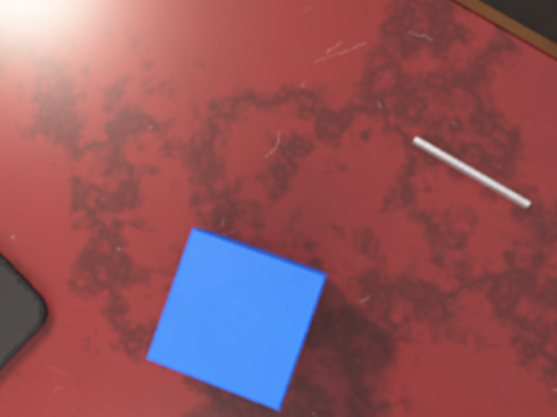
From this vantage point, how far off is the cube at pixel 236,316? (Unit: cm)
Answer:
28.9 cm
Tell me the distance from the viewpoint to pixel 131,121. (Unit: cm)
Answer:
34.7 cm
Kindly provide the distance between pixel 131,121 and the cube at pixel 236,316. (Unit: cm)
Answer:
11.2 cm
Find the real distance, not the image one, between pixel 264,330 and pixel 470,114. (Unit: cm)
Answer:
13.5 cm
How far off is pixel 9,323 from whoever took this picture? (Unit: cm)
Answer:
33.5 cm
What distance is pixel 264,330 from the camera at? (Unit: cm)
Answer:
28.9 cm
